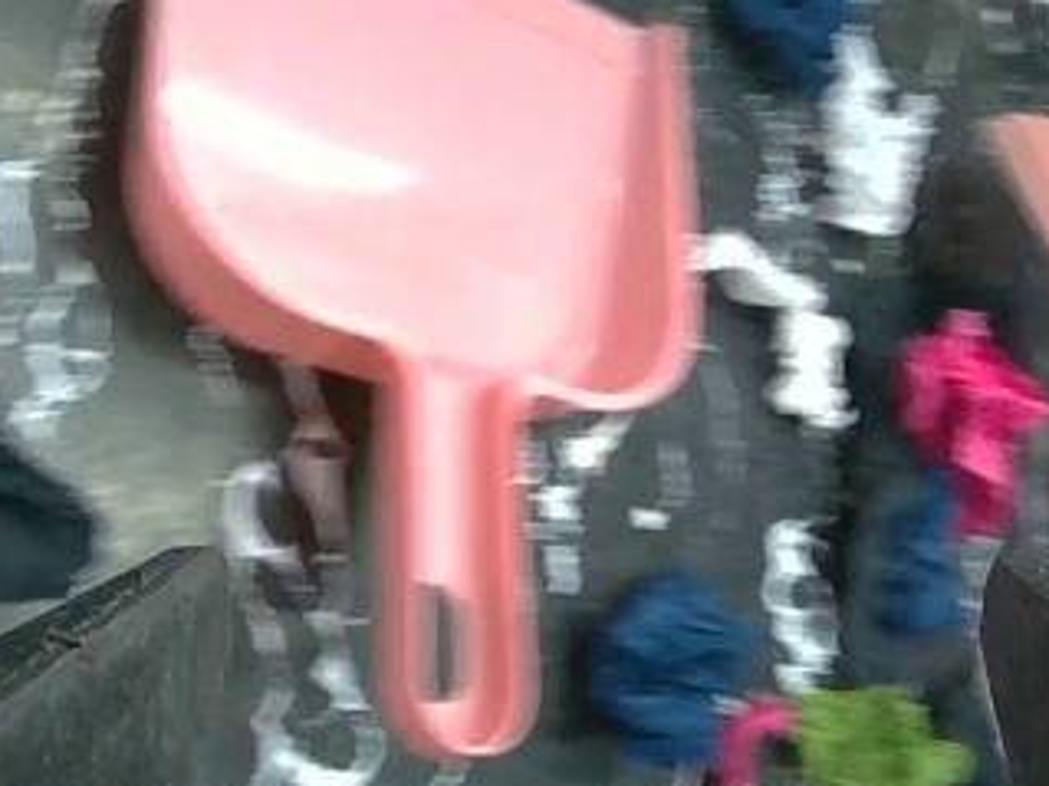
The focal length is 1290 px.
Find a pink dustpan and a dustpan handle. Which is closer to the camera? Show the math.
Pink dustpan: at (415, 182), depth ≈ 30.4 cm
Dustpan handle: at (452, 531), depth ≈ 25.6 cm
Comparison: 25.6 < 30.4
Closer: dustpan handle
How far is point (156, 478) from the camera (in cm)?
25.2
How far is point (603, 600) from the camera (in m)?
0.325
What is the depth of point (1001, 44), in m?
0.509
